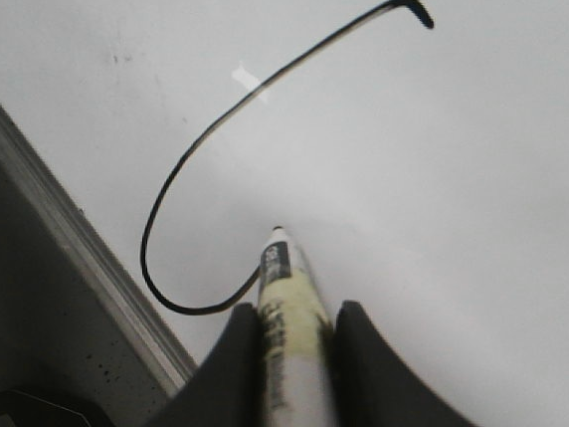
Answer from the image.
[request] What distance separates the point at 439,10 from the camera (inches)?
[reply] Roughly 6 in.
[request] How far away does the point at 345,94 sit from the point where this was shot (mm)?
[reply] Approximately 175 mm.
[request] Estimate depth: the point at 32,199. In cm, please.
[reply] I'd say 24 cm.
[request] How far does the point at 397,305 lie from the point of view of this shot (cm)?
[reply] Roughly 17 cm.
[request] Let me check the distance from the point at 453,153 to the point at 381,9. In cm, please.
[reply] Roughly 6 cm in a straight line.
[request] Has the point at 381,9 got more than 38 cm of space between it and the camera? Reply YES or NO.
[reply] NO
